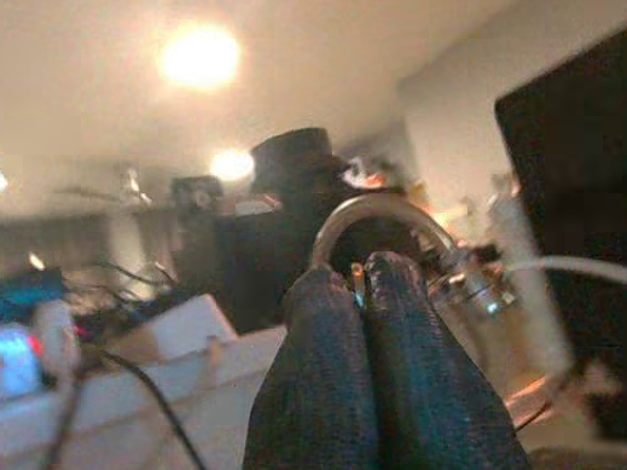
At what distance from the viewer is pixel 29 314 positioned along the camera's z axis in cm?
43.0

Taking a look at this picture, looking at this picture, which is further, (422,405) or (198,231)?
(198,231)

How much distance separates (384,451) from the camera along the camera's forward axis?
6.1 centimetres

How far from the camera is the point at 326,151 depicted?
0.764 metres

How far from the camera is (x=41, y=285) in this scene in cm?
43.8

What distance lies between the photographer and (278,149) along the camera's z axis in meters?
0.733

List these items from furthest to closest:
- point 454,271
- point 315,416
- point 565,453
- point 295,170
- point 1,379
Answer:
point 295,170 > point 565,453 > point 1,379 > point 454,271 > point 315,416

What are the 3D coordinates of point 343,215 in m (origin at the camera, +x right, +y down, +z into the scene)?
(0.026, -0.015, 0.415)

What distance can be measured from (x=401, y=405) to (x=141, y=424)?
0.422 metres

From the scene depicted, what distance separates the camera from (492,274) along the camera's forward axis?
32.3 centimetres

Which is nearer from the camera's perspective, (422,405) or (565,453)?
(422,405)

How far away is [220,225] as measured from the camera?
0.611 metres

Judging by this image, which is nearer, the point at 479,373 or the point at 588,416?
the point at 479,373

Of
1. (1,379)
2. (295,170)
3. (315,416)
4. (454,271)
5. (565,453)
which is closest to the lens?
(315,416)

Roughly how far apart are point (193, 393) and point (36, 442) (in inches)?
4.93

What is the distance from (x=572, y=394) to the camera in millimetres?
606

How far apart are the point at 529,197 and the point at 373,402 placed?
0.599 meters

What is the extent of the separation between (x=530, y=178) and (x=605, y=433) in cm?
32.0

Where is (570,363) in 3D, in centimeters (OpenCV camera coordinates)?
(32.2, 16.1, 59.5)

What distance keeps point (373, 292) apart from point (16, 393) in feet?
1.427

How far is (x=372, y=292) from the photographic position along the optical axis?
86 mm

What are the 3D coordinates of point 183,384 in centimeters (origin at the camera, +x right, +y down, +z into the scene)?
(-11.5, 13.3, 42.4)

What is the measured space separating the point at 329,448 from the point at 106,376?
396mm
